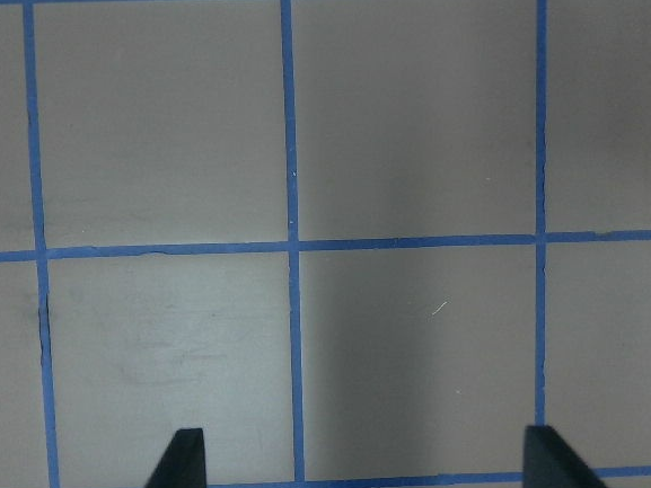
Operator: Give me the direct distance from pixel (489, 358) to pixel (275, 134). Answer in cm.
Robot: 30.3
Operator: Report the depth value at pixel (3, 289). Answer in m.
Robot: 0.497
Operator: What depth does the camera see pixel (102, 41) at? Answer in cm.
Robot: 49.0
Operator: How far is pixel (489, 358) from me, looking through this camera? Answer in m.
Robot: 0.516
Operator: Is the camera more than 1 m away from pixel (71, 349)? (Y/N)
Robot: N
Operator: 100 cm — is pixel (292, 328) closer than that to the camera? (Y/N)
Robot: Y
